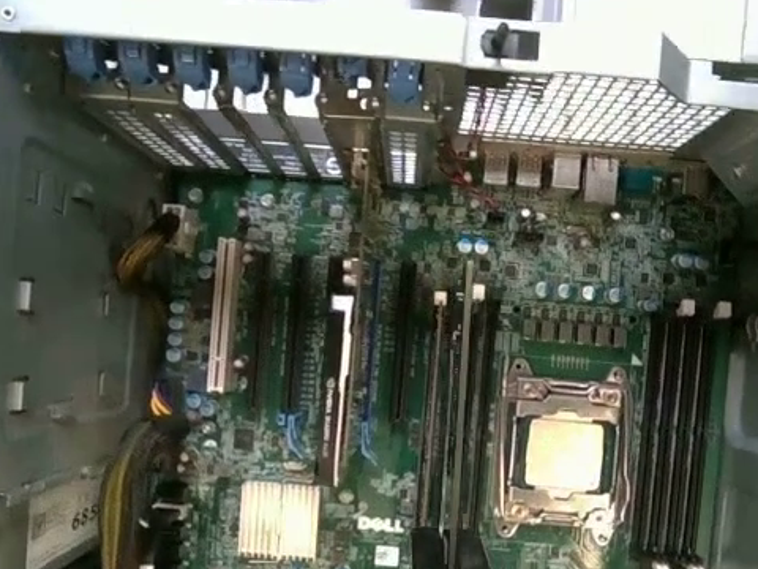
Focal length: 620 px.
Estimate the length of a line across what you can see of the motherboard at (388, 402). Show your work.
Real size ≈ 30.7 cm
Opposite edges: (184, 409), (723, 393)
Size in pixels = √((723 − 184)² + (409 − 393)²) = 539 px
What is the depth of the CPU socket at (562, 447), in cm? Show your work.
Real size ≈ 8.1 cm
Opposite edges: (556, 523), (568, 381)
Size in pixels = √((568 − 556)² + (523 − 381)²) = 143 px
Depth = focal length × real size ÷ size in pixels = 620 × 8.1 ÷ 143 = 35.1 cm
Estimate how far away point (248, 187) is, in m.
0.355
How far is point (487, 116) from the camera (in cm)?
28.9
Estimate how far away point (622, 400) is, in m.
0.352
